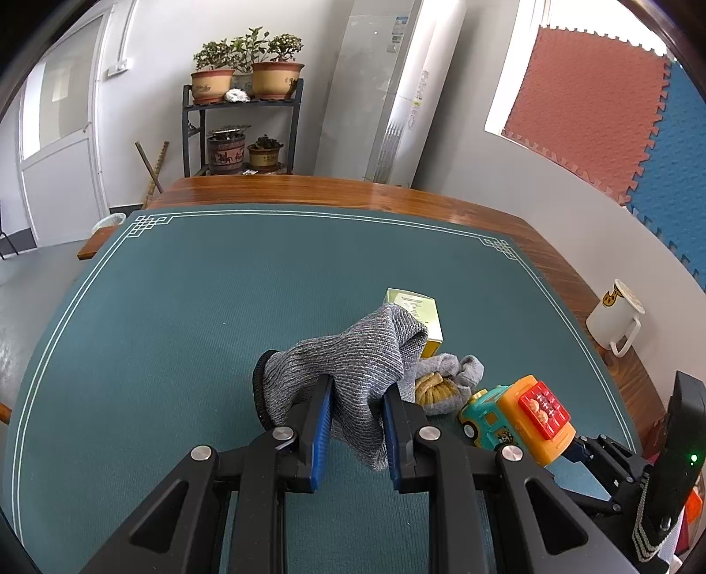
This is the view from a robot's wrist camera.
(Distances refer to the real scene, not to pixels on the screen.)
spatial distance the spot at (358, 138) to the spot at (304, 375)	121.2 centimeters.
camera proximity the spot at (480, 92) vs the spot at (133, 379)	The spot at (133, 379).
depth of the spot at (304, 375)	11.7 centimeters.
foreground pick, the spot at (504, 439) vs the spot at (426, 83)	The spot at (504, 439).
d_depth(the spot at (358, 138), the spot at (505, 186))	27.4 centimeters.
